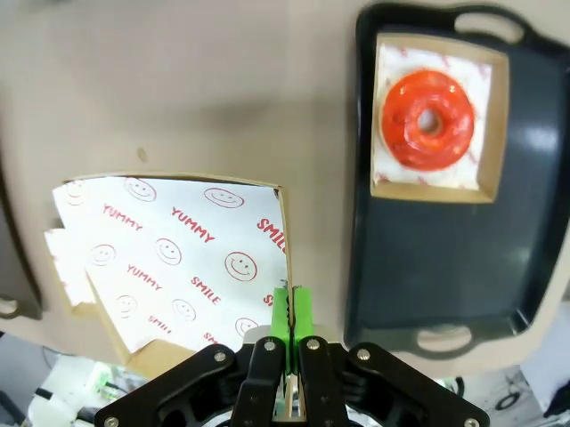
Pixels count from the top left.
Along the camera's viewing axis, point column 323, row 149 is 31.2 cm out.
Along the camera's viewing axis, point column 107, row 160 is 32.9 cm out.
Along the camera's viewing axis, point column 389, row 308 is 37.8 cm out.
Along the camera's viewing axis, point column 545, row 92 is 25.8 cm out.
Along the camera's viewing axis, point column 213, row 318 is 16.3 cm out.
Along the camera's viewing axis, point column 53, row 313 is 44.2 cm out.
